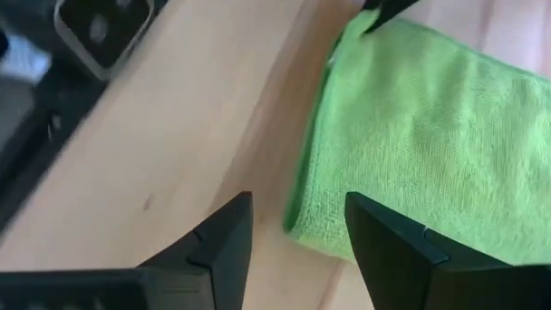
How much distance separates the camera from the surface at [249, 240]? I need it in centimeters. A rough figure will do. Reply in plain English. Maybe 9 cm.
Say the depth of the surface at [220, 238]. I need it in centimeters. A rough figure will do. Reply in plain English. About 7 cm from the camera.
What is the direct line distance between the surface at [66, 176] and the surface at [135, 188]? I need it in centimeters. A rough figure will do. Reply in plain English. Estimated: 3 cm.
